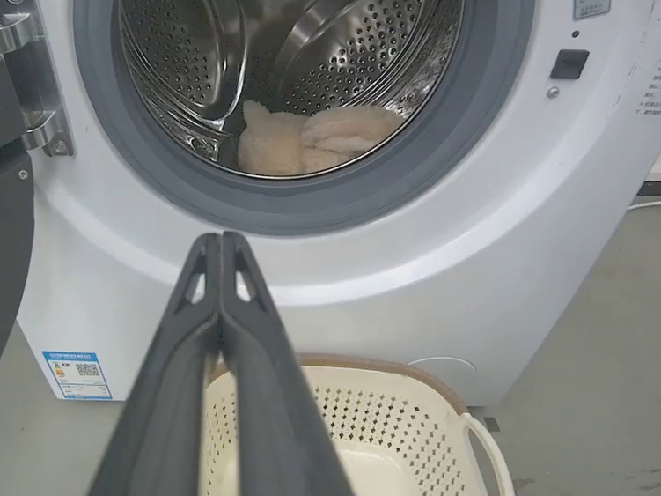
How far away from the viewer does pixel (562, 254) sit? Approx. 46.4cm
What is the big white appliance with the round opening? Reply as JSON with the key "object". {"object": "washing machine"}
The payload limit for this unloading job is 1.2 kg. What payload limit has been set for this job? The payload limit is 1.2 kg.
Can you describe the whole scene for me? A white front-loading washing machine stands open on a grey floor, with a fluffy, pale peach item inside its metal drum. A cream plastic basket sits in front of it. Dark gripper fingers reach into the view from the bottom.
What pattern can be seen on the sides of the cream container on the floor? Its sides are covered with rows of small holes.
